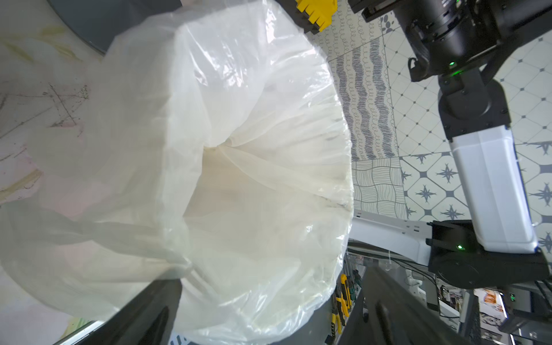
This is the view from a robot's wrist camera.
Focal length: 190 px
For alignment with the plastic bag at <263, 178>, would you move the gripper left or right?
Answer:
left
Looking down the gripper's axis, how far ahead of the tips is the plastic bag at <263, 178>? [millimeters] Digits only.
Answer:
187
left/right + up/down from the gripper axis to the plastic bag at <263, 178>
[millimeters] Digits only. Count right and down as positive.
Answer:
[-14, 54]
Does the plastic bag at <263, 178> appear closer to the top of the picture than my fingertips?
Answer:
yes
